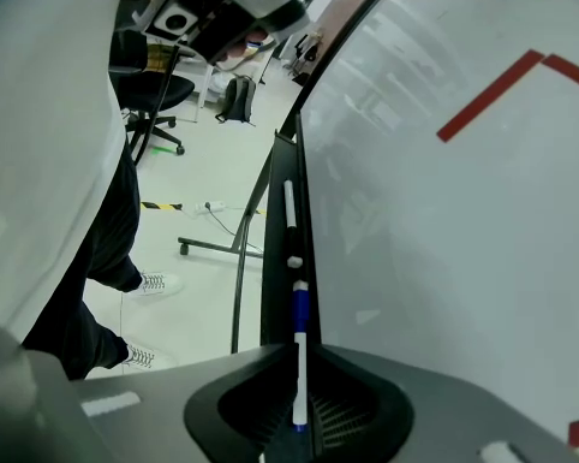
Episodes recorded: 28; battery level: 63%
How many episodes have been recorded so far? 28 episodes
Which sits further from the lens, the spot at 326,200 or the spot at 238,191? spot at 238,191
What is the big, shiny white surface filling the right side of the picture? It is a whiteboard.
How much farther into the scene does the spot at 266,177 lie than the spot at 380,134 in cm? Number only. 41.5
Which sits in front relative to the camera, the whiteboard marker located at 298,304 or the spot at 371,224? spot at 371,224
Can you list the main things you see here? Whiteboard, red lines, markers, black tray, gripper fingers, a person's legs and shoes, office chair, backpack
Depth to the spot at 237,166, please. In cm, please. Number only. 136.5
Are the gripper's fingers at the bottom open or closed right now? They are nearly closed, with just a narrow gap between them.
